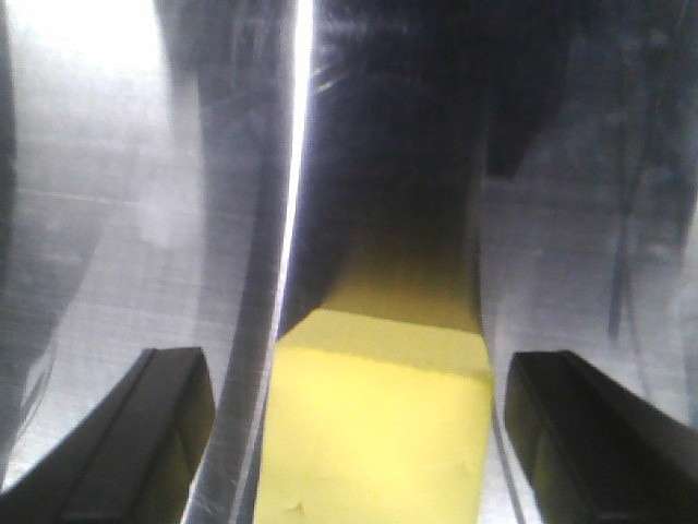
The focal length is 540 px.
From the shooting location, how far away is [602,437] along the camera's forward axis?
0.271 feet

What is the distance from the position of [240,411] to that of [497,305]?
96mm

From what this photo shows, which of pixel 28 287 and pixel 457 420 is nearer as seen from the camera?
pixel 457 420

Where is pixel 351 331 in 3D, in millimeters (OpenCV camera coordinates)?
(1, 24, 150)

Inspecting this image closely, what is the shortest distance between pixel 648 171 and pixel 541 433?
106mm

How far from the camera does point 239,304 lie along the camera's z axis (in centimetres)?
18.9

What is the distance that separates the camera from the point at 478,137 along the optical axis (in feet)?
0.558

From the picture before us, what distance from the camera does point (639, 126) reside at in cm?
16.2

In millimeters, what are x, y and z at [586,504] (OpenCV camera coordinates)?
(31, 34, 71)

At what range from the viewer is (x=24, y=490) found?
7.0 centimetres

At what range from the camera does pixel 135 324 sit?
0.643ft

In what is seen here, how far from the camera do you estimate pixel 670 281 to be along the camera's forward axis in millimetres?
166

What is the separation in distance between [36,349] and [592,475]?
19.7 centimetres

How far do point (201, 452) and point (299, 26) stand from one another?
133mm

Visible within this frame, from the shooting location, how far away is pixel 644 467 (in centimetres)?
7.4

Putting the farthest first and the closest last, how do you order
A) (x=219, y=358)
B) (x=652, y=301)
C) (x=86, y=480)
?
(x=219, y=358), (x=652, y=301), (x=86, y=480)

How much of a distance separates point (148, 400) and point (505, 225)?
11.9 centimetres

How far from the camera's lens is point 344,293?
18.1cm

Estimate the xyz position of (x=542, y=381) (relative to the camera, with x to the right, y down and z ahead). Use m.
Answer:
(0.035, 0.025, 0.099)

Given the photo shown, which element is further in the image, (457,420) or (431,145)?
(431,145)

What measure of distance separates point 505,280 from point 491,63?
0.068m

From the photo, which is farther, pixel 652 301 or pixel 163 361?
pixel 652 301

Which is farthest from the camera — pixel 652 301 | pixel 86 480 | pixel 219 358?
pixel 219 358
